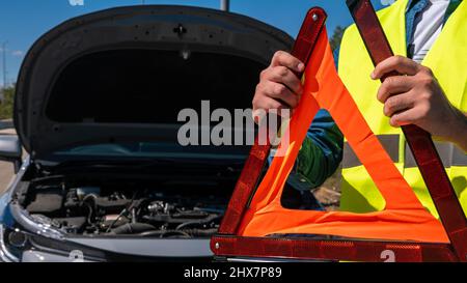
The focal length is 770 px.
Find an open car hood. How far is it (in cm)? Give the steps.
Location: (137, 74)
Endpoints: (15, 105), (289, 36)
Size in the image = √((289 - 15)² + (105 - 36)²) = 283 px
Actual size ≈ 138.0 cm
Distance from the camera = focal length × actual size / size in the image = 770 × 138.0 / 283 = 375.5 cm
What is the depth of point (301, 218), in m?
2.069
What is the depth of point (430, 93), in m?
1.885
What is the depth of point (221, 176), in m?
3.950
